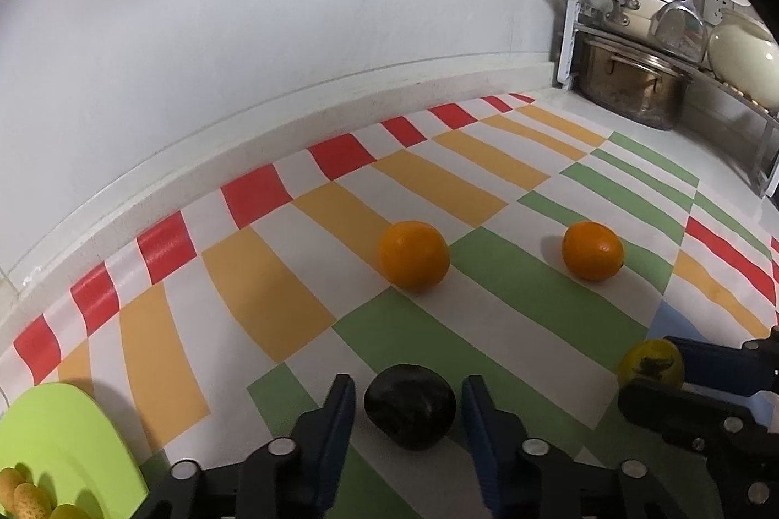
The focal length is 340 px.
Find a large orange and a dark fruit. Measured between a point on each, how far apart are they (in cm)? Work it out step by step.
Large orange: pixel (593, 253), depth ≈ 15.1 cm
Dark fruit: pixel (410, 402), depth ≈ 10.3 cm
Offset in the image plane ≈ 10.8 cm
Depth offset = 15.1 - 10.3 = 4.8 cm
Straight-line distance = √(offset in the image plane² + depth offset²) = √(10.8² + 4.8²) = 11.8 cm
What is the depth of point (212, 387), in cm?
12.9
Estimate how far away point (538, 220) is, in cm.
20.0
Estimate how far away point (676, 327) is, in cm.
14.3
